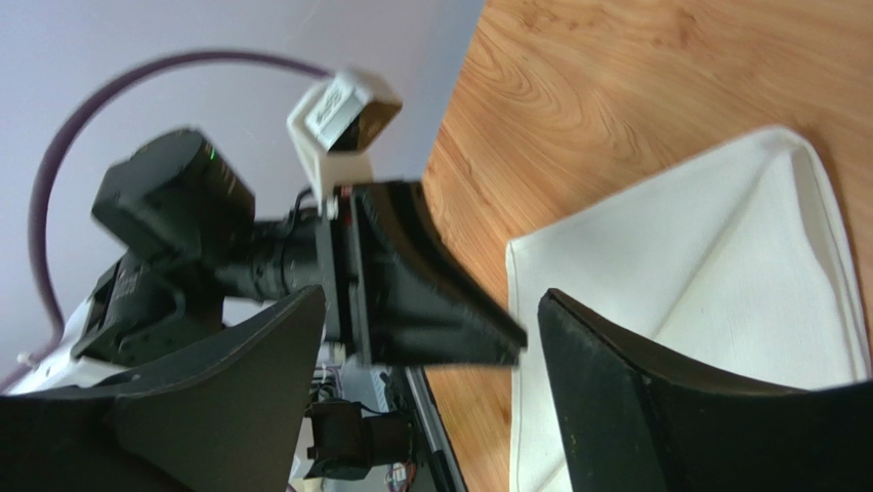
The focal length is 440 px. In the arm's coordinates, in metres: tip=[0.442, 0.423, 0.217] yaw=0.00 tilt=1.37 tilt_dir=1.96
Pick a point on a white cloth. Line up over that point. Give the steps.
White cloth: pixel (704, 256)
Where the gripper would land: (752, 317)
Gap right in the picture: about -0.020 m
Gap up in the picture: about 0.037 m
Picture right, in the arm's axes = (cos(yaw), sin(yaw)) = (cos(0.00), sin(0.00)) = (1.000, 0.000)
Picture up, in the arm's axes = (-sin(yaw), cos(yaw)) = (0.000, 1.000)
Move = gap right * picture right + gap up * picture up = -0.020 * (1.000, 0.000) + 0.037 * (0.000, 1.000) = (-0.020, 0.037) m
Target = tip + move = (0.442, 0.423) + (-0.020, 0.037) = (0.422, 0.460) m
Length of the move = sqrt((-0.020)^2 + 0.037^2) = 0.042 m
Already lined up (within 0.02 m)? 0.042 >= 0.02, so no
